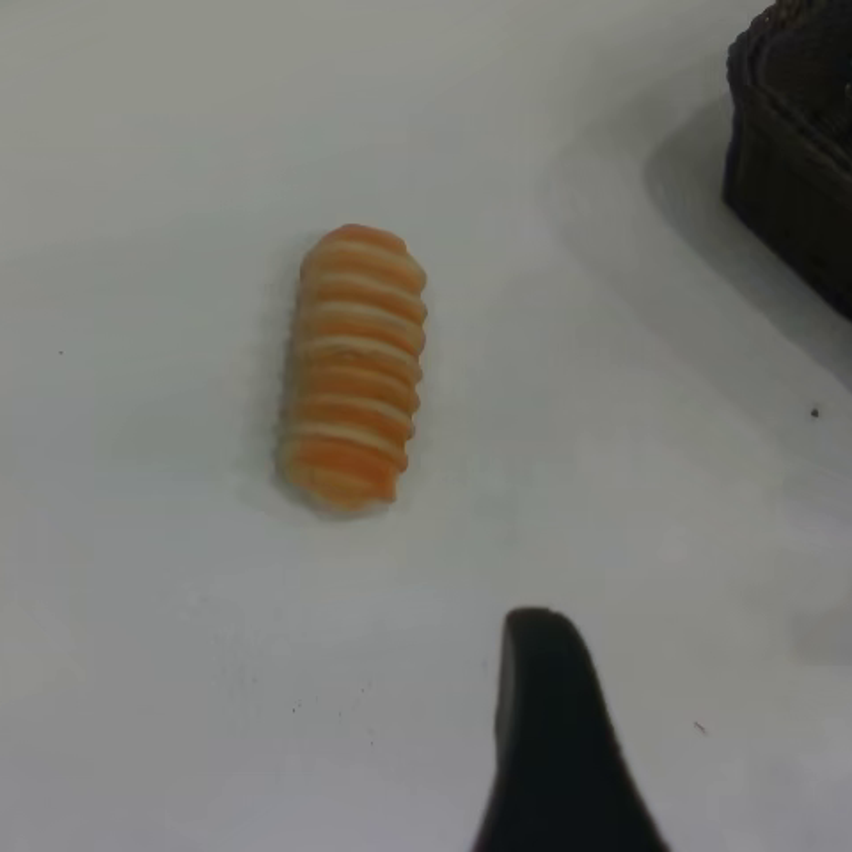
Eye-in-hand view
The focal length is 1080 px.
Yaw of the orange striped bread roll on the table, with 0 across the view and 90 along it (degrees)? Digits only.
86
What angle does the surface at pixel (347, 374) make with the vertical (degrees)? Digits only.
85
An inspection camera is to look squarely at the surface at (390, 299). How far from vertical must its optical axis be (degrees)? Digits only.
19
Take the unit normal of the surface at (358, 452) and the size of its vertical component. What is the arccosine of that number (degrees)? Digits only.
18
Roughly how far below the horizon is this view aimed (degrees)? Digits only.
61
